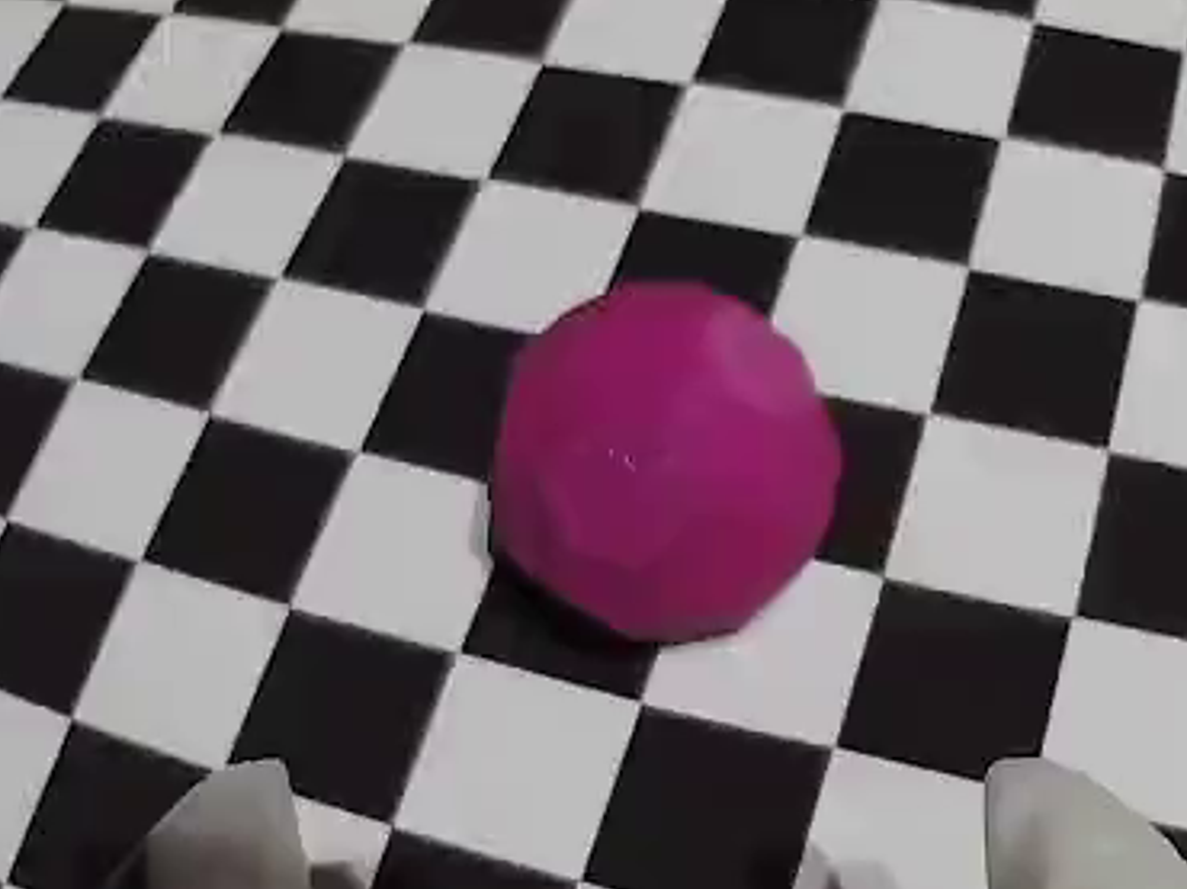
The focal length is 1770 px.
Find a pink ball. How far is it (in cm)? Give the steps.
Location: (665, 470)
Edge pixels: (629, 636), (706, 289)
Apparent size = sqrt((706 - 629)^2 + (636 - 289)^2) = 355 px
True size: about 3.4 cm
Depth = focal length * true size / apparent size = 1770 * 3.4 / 355 = 17.0 cm
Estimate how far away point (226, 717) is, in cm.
17.6
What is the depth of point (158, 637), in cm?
18.0
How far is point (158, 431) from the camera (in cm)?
19.4
